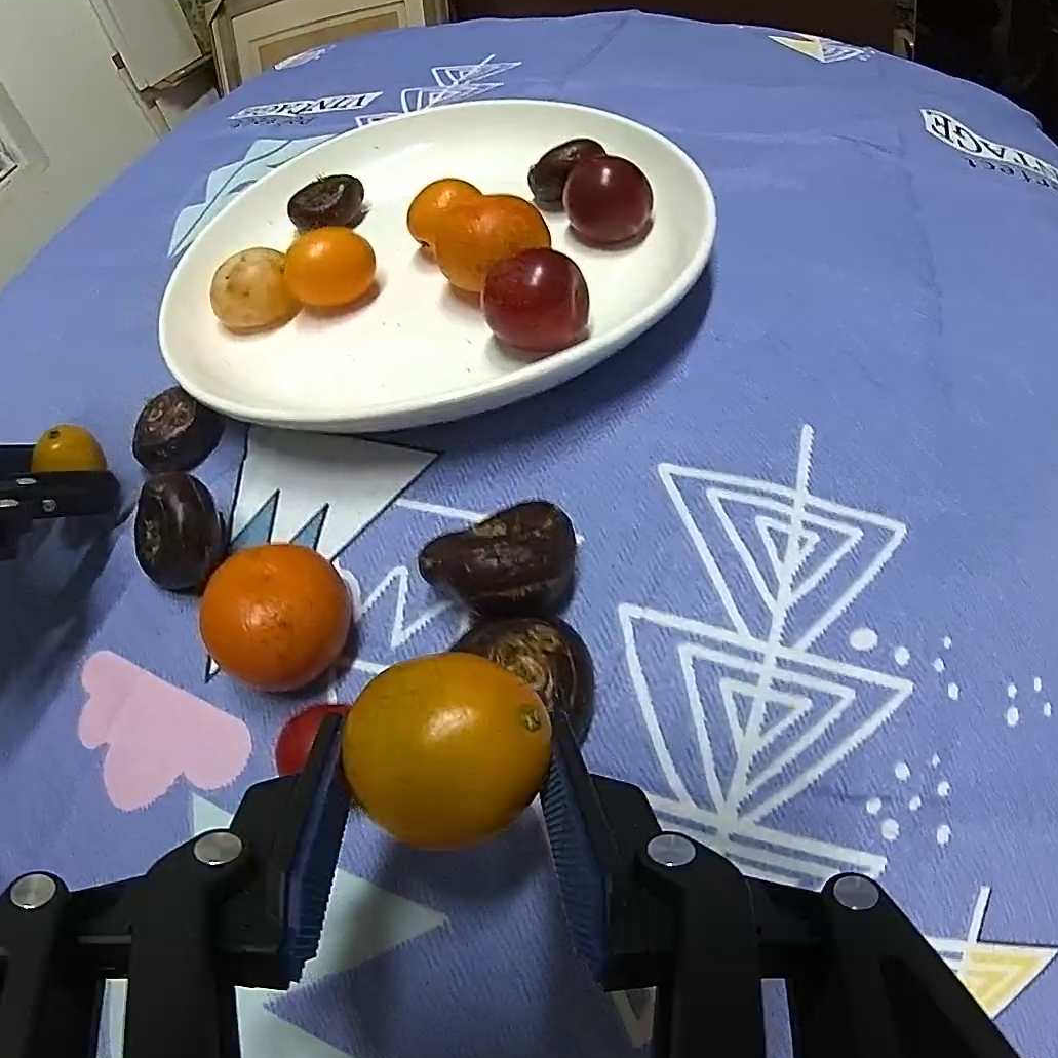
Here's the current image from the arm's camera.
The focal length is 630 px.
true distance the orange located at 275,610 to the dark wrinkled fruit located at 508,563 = 64 mm
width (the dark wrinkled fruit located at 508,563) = 43 mm
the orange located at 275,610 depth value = 168 mm
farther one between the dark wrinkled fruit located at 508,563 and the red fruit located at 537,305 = the red fruit
